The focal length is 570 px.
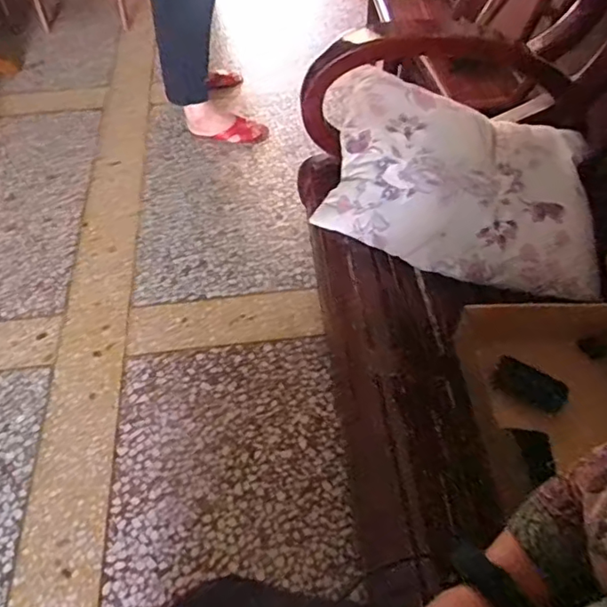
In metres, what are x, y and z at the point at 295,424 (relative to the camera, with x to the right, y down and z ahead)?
(-0.017, 0.252, 1.195)

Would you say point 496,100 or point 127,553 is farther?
point 496,100

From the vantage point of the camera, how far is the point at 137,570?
1001 millimetres

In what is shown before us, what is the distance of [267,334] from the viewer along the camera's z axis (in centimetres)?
136.1

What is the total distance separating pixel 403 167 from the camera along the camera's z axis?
1.028 m

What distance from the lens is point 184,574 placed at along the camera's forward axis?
100.2 cm

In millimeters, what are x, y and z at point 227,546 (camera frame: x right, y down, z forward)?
(-138, 437, 1036)

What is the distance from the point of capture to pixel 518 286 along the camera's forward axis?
1058 millimetres

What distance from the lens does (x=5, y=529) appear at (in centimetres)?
104.3

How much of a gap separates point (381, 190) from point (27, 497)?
871 mm

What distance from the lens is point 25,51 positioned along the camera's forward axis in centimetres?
234.7

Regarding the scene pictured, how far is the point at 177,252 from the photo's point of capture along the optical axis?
149.5cm

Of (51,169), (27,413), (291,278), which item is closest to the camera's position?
(27,413)

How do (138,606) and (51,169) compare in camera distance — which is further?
(51,169)

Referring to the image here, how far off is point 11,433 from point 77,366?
18.8cm

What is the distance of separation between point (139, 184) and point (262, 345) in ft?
2.258

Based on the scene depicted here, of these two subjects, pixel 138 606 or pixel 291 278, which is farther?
pixel 291 278

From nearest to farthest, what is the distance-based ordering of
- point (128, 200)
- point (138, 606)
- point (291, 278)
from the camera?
1. point (138, 606)
2. point (291, 278)
3. point (128, 200)

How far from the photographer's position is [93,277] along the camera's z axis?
144.1 cm

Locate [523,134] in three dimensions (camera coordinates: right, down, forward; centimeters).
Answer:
(44.1, -33.8, 114.7)

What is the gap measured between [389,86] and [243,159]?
2.349 ft

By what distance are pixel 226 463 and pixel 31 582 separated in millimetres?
385

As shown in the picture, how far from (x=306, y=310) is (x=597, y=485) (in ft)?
3.350
